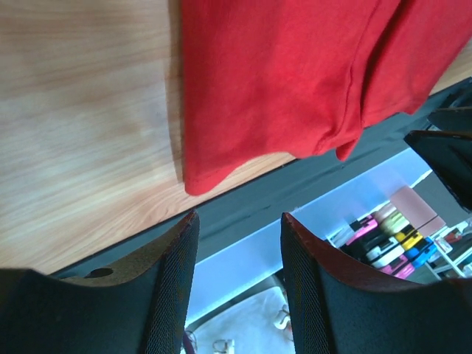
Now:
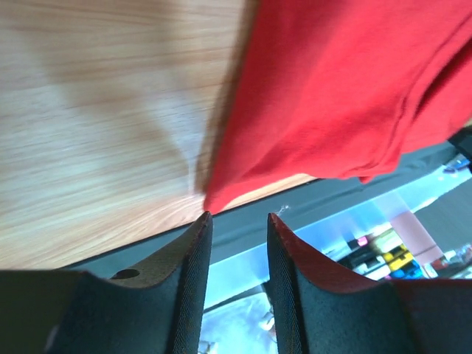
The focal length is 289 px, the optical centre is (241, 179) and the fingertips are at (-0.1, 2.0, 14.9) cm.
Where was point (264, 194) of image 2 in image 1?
[243, 180]
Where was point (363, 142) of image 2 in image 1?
[320, 117]
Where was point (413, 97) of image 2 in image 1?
[358, 67]
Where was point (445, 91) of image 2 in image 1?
[389, 57]
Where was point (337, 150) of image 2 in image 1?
[297, 127]
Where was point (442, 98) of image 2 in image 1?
[390, 64]
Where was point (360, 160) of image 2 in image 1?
[321, 134]
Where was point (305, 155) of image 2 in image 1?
[268, 137]
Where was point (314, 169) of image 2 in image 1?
[279, 148]
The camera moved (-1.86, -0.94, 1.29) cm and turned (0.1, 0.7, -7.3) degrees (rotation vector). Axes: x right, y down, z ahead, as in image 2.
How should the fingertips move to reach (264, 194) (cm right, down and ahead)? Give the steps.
Same point in image 1: (243, 180)
Lens distortion: small
Corrected for the turn = (243, 180) rotated by (-0.1, -0.7, 7.3) degrees = (239, 181)
Shift in x = 239 − 264 = -25 px
Pixels from centre = 239 − 241 = -2 px
Depth = (focal length × move right − pixels from centre × move ahead) ÷ shift = (289 × (-1.86) − (-2) × 1.29) ÷ (-25) = (-537.54 − (-2.58)) ÷ (-25) = -534.96 ÷ (-25) = 21.4 cm
Right of the camera = (x − centre x) × depth ÷ focal length = (264 − 241) × 21.4 ÷ 289 = 1.7 cm
Down from the camera = (y − centre y) × depth ÷ focal length = (194 − 179) × 21.4 ÷ 289 = 1.1 cm
From the fingertips = (right, down, depth) − fingertips = (1.7, 1.1, 21.4) − (-0.1, 2.0, 14.9) = (1.8, -0.9, 6.5) cm
Would the fingertips close on that exact spot? no
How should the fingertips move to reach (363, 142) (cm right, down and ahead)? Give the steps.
Same point in image 1: (320, 117)
Lens distortion: small
Corrected for the turn = (320, 117) rotated by (-0.1, -0.7, 7.3) degrees = (323, 128)
Shift in x = 323 − 363 = -40 px
Pixels from centre = 323 − 241 = 82 px
Depth = (focal length × move right − pixels from centre × move ahead) ÷ shift = (289 × (-1.86) − 82 × 1.29) ÷ (-40) = (-537.54 − 105.78) ÷ (-40) = -643.32 ÷ (-40) = 16.1 cm
Right of the camera = (x − centre x) × depth ÷ focal length = (363 − 241) × 16.1 ÷ 289 = 6.8 cm
Down from the camera = (y − centre y) × depth ÷ focal length = (142 − 179) × 16.1 ÷ 289 = -2.1 cm
From the fingertips = (right, down, depth) − fingertips = (6.8, -2.1, 16.1) − (-0.1, 2.0, 14.9) = (6.9, -4.1, 1.2) cm
Would the fingertips close on that exact spot? no
